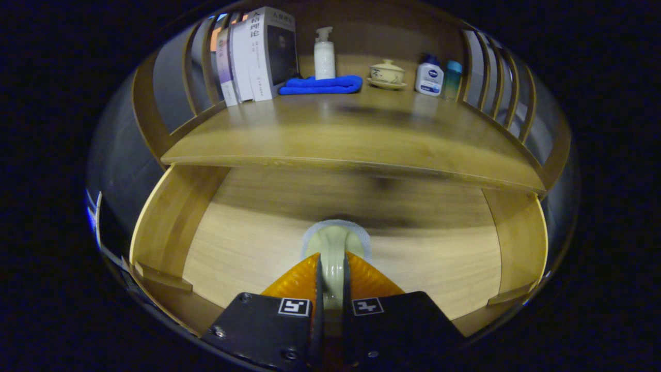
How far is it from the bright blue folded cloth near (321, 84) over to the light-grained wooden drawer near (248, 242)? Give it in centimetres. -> Around 29.4 centimetres, point to point.
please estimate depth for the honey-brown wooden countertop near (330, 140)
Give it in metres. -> That's 0.117 metres.
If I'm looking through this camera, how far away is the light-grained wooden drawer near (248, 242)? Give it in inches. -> The depth is 7.0 inches.
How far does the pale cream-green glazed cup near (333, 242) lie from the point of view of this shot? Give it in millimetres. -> Its depth is about 140 millimetres.
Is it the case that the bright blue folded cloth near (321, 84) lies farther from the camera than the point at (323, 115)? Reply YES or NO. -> YES
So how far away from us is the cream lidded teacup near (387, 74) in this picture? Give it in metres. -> Approximately 0.237 metres.
